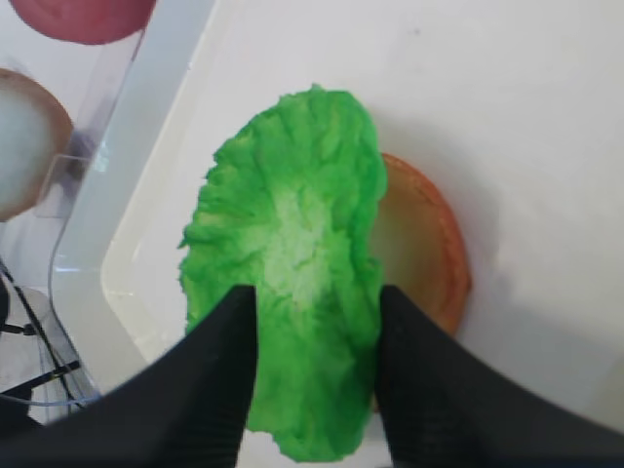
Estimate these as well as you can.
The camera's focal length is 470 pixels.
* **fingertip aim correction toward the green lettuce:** Left: 8mm and up: 30mm
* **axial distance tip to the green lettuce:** 18mm
